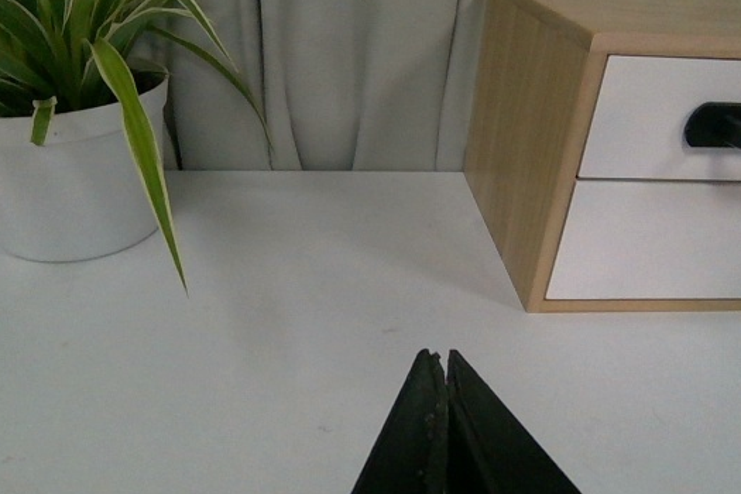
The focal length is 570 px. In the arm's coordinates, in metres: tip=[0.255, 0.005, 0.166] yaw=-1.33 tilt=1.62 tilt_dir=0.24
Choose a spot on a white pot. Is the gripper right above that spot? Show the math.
White pot: at (64, 198)
Going straight down, the gripper lands: below the image
Gap right in the image ≈ -0.246 m
Gap up in the image ≈ 0.325 m
Image right, in the arm's axes = (cos(yaw), sin(yaw)) = (cos(-1.33), sin(-1.33)) = (0.238, -0.971)
Image up, in the arm's axes = (-sin(yaw), cos(yaw)) = (0.971, 0.238)
Move = gap right × image right + gap up × image up = -0.246 × (0.238, -0.971) + 0.325 × (0.971, 0.238) = (0.257, 0.316) m
New position = tip + move = (0.255, 0.005) + (0.257, 0.316) = (0.512, 0.321) m
Length of the move = √(0.257² + 0.316²) = 0.407 m
Lined up (within 0.02 m)? 0.407 ≥ 0.02, so no
